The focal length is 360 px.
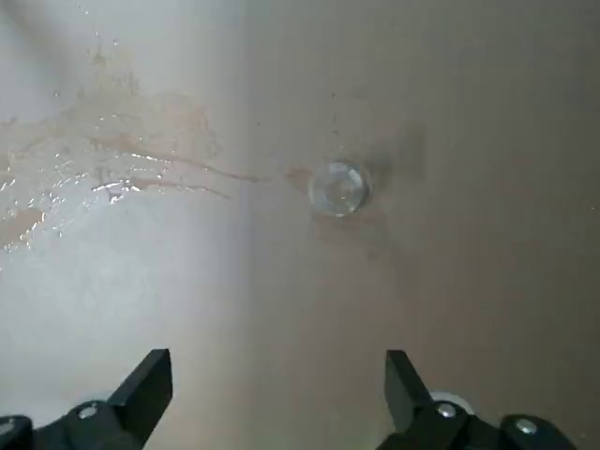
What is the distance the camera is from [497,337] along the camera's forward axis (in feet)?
1.944

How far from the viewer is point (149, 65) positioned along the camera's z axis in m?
0.570

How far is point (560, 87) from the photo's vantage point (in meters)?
0.535

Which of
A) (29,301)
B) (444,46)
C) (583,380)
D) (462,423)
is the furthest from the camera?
(29,301)

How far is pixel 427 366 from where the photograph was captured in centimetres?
60.7

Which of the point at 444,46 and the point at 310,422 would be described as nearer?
the point at 444,46

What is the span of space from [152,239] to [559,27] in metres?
0.702

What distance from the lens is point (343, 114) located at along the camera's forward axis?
22.06 inches

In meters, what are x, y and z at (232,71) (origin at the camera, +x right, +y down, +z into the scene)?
(-0.108, -0.241, 0.563)

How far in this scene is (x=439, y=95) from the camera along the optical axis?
547 mm

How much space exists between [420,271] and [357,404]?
0.257 metres

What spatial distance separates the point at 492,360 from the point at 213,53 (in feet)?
2.198

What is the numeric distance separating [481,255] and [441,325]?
132 mm

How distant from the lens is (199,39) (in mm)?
560

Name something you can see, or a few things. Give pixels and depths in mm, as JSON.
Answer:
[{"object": "conical flask", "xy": [338, 187], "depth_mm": 575}]

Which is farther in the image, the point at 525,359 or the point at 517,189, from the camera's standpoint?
the point at 525,359

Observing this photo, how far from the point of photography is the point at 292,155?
1.882ft

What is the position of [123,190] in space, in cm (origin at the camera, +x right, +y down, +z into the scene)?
(-29.5, -5.9, 59.9)
